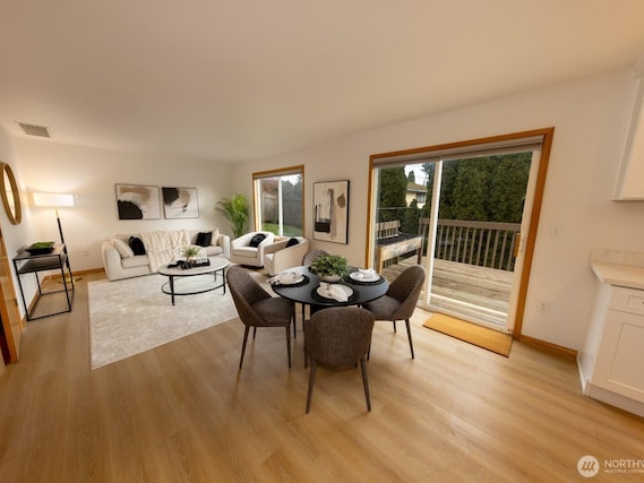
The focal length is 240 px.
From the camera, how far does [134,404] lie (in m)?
1.69

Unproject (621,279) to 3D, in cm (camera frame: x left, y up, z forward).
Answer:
(-198, -25, 161)

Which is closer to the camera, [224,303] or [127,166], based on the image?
[224,303]

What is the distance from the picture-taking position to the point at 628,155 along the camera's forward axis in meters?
1.79

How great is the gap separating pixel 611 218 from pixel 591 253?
12.4 inches

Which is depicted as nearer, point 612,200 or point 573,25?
point 573,25

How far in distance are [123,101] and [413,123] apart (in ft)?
10.6

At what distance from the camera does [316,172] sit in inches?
166

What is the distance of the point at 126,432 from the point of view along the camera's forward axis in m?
1.49

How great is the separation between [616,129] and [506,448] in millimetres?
2523

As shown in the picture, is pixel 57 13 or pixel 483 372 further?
pixel 483 372

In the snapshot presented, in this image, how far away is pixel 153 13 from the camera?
4.32 ft

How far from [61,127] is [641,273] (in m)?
6.35

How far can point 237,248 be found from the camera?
16.4 feet

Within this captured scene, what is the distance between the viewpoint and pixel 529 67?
1864 mm

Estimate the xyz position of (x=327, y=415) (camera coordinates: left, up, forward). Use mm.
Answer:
(-35, -1178, 1631)

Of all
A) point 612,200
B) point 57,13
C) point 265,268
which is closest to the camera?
point 57,13

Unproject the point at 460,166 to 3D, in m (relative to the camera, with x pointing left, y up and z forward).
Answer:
(-1.86, 1.01, 3.27)

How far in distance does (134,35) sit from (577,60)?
3068 millimetres

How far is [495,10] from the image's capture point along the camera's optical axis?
1.32 m

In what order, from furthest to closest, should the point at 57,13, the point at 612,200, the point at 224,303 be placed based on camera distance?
1. the point at 224,303
2. the point at 612,200
3. the point at 57,13

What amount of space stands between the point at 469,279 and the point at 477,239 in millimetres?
661

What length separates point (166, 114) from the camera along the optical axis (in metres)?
2.85
